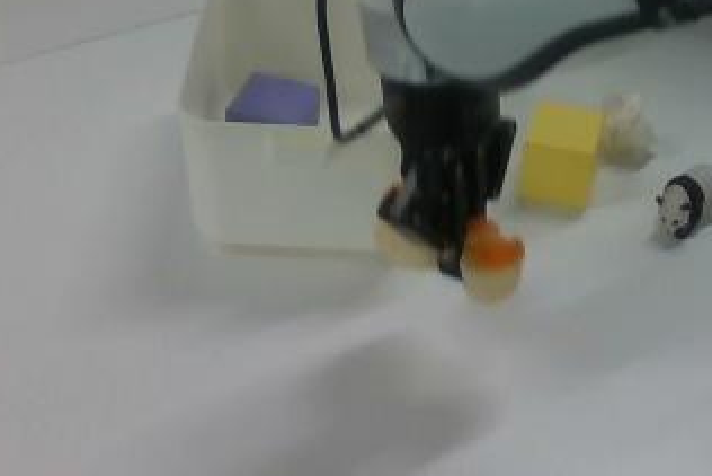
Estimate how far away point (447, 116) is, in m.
0.847
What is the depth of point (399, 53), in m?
0.819
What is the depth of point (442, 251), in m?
0.904
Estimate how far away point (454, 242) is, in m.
0.920
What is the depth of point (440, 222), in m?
0.929
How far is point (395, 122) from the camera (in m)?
0.865
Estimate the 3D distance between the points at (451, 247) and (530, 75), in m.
0.265
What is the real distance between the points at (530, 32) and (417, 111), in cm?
19.7
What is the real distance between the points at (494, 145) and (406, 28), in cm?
26.6
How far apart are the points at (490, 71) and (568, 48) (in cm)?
4.2
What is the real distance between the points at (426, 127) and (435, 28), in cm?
18.3
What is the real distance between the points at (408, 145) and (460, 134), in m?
0.035
